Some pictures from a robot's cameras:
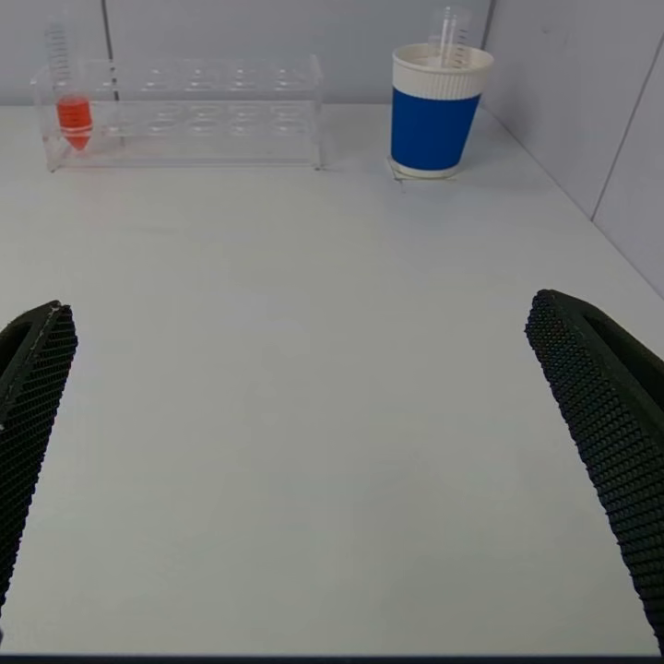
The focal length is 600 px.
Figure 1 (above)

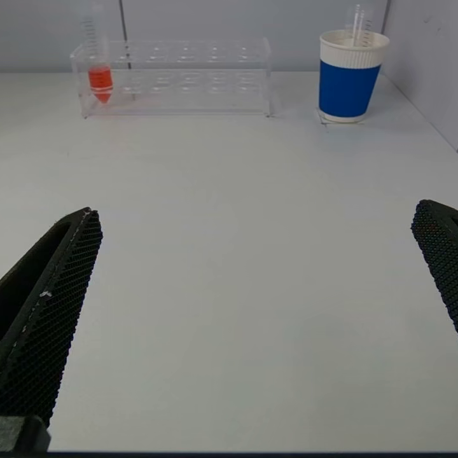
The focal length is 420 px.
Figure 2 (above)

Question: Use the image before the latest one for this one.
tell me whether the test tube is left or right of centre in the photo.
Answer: right

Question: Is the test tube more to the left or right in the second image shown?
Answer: left

